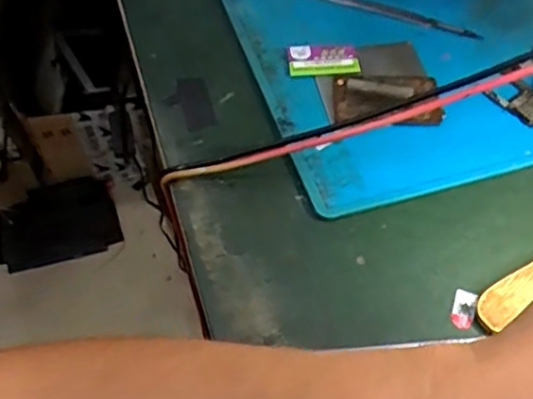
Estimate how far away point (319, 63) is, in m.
0.358
